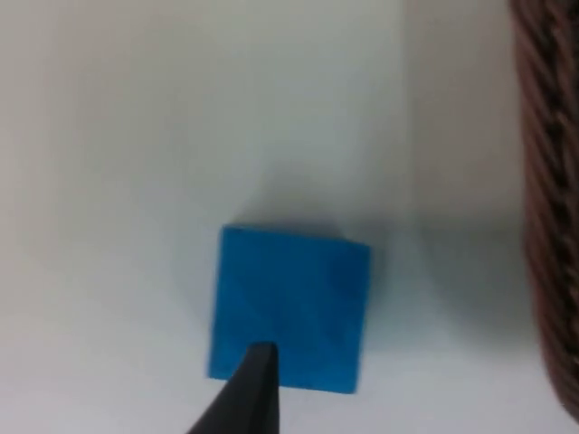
**Question:** Assess if pixel x=446, y=352 is at a larger distance from the camera than the blue cube located at x=289, y=308. Write 1 for yes and 0 for no.
**Answer:** 1

**Question:** Measure the blue cube located at x=289, y=308 to pixel x=508, y=240, straight line. Reply in plain English.
**Answer:** The distance separating the blue cube located at x=289, y=308 and pixel x=508, y=240 is roughly 10.8 cm.

**Question:** what is distance of pixel x=275, y=300 to the camera
Reply in plain English.
**Answer:** The distance between the camera and pixel x=275, y=300 comes out to 17.9 cm.

